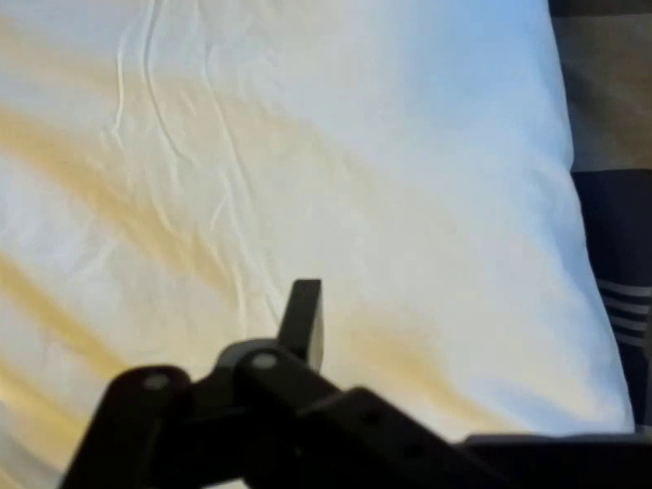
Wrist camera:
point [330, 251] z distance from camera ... 24.8 cm.
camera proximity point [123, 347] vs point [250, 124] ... Point [250, 124].
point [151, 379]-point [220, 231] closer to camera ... Point [151, 379].
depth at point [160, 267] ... 28.8 cm.
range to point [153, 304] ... 29.6 cm.
